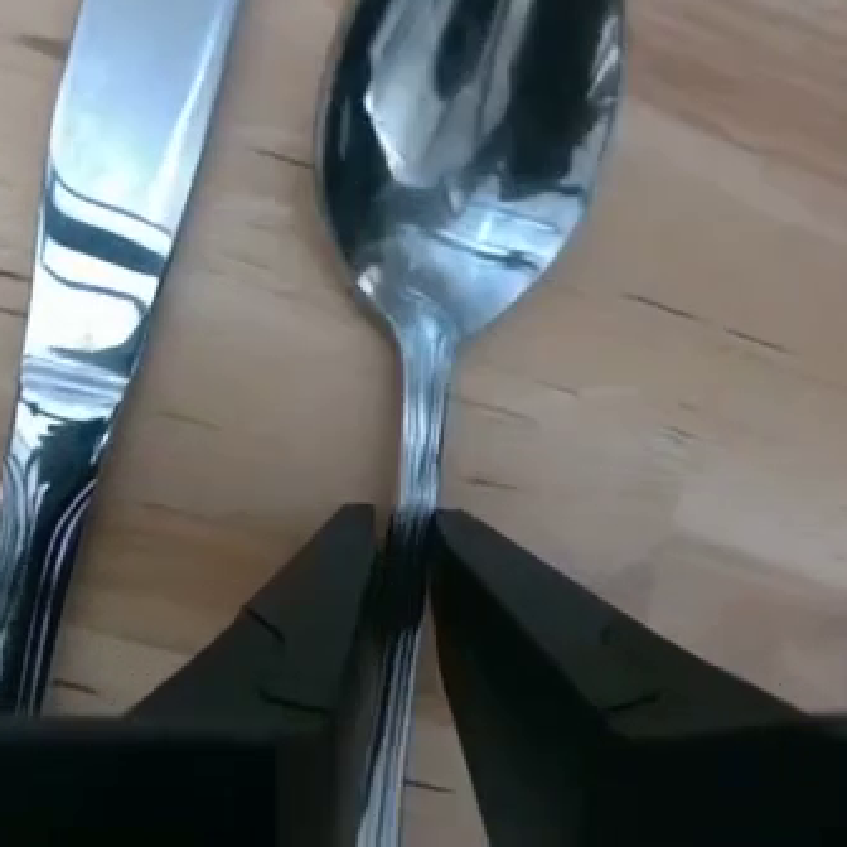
A vertical partition drawn in the image halfway between the knife at (102, 268) and the spoon at (467, 92) splits the picture in two. Which part holds the spoon at (467, 92): left or right?
Answer: right
Were the knife at (102, 268) swapped with the spoon at (467, 92), would the knife at (102, 268) move toward the left side of the frame?
Answer: no
Sweeping your gaze up the frame from its lower edge, which would you notice first, the knife at (102, 268) or the spoon at (467, 92)?
Answer: the knife
